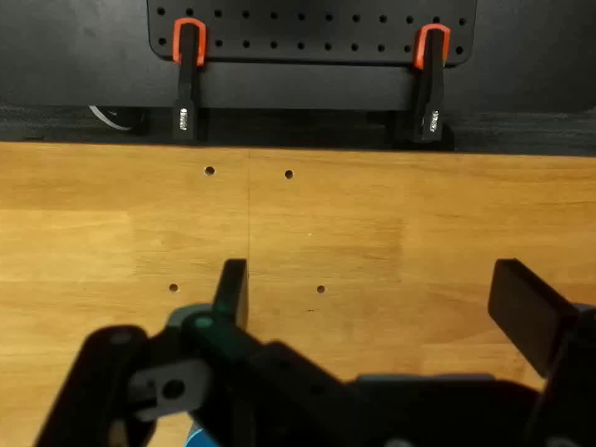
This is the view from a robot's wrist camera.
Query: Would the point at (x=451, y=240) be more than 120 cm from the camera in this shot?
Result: no
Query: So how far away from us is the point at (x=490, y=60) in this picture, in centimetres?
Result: around 49.8 cm
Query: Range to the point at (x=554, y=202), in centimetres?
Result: around 49.4 cm
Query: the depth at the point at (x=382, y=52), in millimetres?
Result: around 477 mm
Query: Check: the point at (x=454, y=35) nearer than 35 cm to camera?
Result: no
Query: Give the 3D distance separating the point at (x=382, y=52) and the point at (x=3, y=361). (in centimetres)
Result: around 52.6 cm
